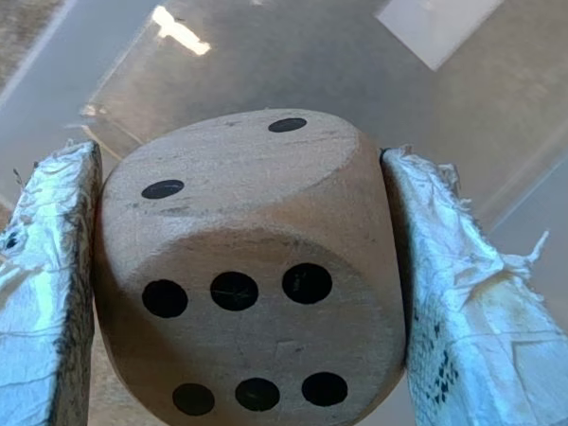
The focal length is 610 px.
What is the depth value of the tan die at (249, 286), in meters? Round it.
0.10 m
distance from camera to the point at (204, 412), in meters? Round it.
0.12 m
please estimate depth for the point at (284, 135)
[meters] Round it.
0.12 m
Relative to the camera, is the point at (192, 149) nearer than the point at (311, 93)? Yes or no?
yes
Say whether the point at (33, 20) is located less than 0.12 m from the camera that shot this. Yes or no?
no
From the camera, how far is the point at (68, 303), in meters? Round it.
0.09 m
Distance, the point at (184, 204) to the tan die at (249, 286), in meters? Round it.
0.02 m
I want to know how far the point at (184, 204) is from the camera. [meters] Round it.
0.10 m
